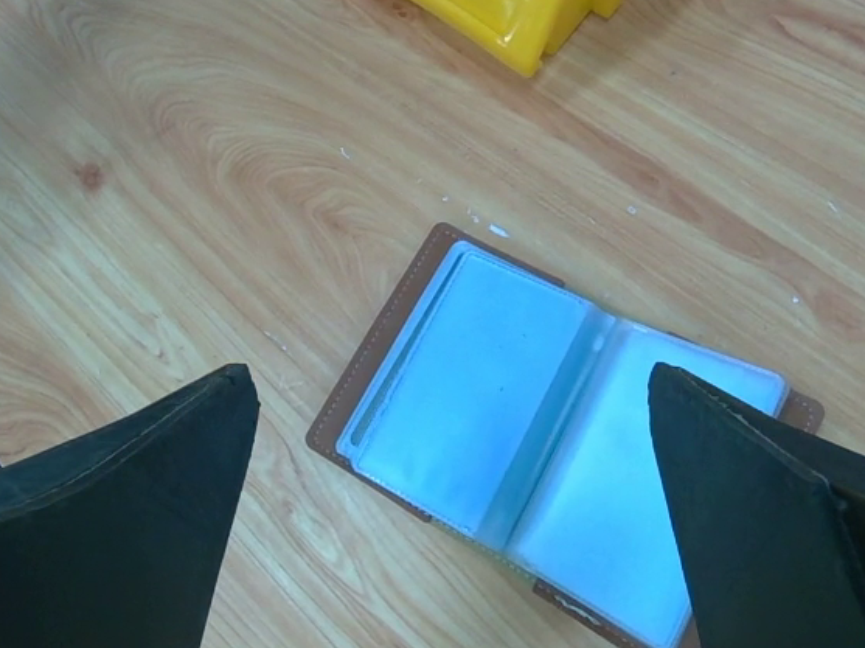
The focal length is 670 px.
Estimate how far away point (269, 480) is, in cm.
26.1
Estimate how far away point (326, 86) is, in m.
0.31
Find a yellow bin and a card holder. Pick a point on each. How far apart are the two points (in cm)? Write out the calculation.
Yellow bin: pixel (519, 14), depth ≈ 25.1 cm
Card holder: pixel (479, 479), depth ≈ 23.5 cm
Offset in the image plane ≈ 17.2 cm
Depth offset = 25.1 − 23.5 = 1.6 cm
Total distance = √(offset in the image plane² + depth offset²) = √(17.2² + 1.6²) = 17.3 cm
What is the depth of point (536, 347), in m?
0.24
